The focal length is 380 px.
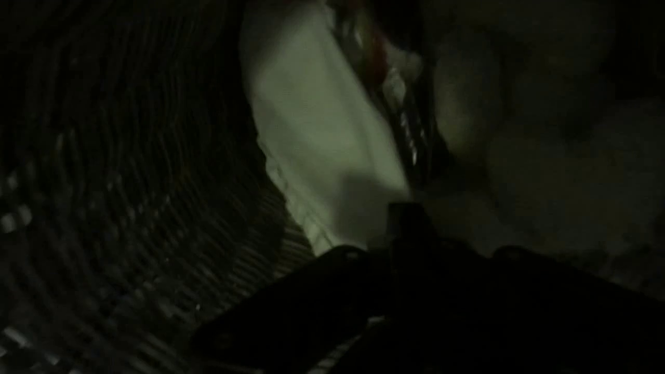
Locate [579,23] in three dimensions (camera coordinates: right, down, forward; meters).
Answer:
(0.109, -0.074, 0.171)

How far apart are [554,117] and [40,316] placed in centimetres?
21.9

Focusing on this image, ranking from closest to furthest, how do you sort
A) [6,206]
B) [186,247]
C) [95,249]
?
[6,206], [95,249], [186,247]

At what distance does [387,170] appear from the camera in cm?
17.6

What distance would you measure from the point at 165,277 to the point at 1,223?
0.251 feet

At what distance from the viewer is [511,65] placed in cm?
18.8

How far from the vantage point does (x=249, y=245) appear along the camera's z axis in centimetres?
23.0

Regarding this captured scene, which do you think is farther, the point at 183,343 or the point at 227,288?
the point at 227,288

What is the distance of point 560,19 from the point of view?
0.569ft

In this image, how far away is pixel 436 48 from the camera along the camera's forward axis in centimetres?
18.9

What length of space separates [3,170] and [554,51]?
21.6cm

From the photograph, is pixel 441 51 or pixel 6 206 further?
pixel 441 51

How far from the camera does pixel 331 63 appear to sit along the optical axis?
171 millimetres

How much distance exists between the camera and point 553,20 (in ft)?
0.57

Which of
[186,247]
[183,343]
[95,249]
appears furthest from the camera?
[186,247]

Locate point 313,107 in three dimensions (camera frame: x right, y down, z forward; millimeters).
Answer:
(-11, -40, 186)

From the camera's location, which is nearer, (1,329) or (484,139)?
(1,329)

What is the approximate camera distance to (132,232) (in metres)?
0.16

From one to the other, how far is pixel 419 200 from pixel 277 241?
10.4 centimetres

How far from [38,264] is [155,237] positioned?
0.181 feet

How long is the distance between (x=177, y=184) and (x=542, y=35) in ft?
0.62

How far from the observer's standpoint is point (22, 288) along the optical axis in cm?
11.8

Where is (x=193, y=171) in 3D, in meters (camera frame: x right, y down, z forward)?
(-0.075, -0.009, 0.200)
